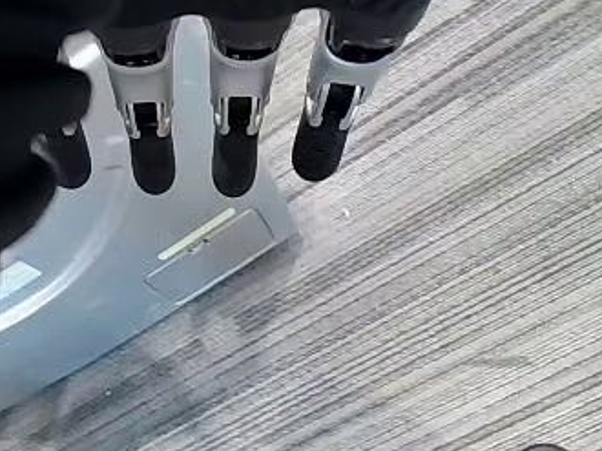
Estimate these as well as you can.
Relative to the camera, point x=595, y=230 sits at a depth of 60 centimetres.
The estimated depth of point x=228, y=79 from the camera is 15 centimetres.
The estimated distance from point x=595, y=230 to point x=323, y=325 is 26 centimetres.
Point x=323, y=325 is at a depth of 61 centimetres.
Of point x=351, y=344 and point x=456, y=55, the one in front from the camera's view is point x=351, y=344.
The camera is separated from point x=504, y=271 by 60 centimetres.
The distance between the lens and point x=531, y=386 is 56 centimetres.
